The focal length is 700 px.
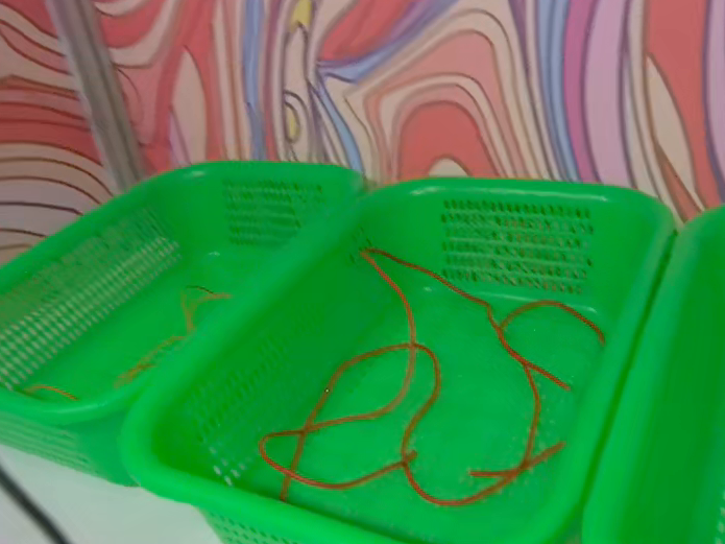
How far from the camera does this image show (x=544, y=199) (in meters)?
0.574

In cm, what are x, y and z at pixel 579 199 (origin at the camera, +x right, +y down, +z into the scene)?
(17.4, -5.2, 55.9)

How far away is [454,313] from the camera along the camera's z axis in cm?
61.1

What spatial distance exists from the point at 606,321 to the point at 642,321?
16.0 cm

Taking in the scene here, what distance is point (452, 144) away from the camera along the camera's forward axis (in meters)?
0.655

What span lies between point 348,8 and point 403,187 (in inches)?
6.48

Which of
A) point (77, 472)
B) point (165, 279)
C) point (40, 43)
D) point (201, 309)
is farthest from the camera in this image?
point (40, 43)

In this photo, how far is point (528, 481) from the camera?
0.432 meters

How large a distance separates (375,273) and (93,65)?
1.520ft

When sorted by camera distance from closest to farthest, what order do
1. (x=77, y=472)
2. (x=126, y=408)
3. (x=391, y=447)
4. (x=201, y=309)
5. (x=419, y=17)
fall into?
(x=126, y=408) → (x=391, y=447) → (x=77, y=472) → (x=419, y=17) → (x=201, y=309)

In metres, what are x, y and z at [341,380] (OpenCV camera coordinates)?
(-0.016, 0.083, 0.557)

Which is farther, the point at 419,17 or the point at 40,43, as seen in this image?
the point at 40,43

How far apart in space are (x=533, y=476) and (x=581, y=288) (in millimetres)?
194

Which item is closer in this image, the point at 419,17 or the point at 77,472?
the point at 77,472

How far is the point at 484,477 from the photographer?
0.441 metres

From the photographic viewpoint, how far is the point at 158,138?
88.5 cm

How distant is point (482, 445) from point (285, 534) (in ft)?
0.627

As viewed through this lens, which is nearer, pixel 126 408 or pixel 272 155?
pixel 126 408

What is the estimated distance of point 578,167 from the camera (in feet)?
1.950

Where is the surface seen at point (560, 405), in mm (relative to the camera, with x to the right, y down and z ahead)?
(140, 90, 485)

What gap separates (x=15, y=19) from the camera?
798 mm

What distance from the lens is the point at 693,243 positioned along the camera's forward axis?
0.463 m

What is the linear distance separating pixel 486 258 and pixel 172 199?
0.354 meters
